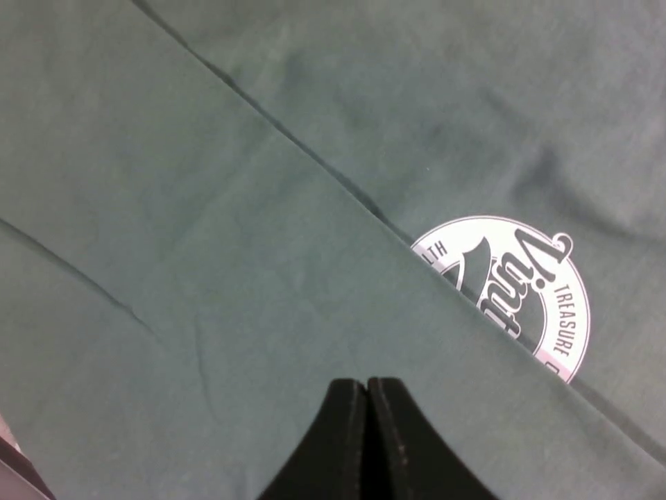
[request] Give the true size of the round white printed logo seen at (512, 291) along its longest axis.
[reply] 0.068 metres
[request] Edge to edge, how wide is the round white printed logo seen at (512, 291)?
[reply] 0.044 metres
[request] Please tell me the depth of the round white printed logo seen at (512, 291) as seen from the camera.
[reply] 0.255 metres
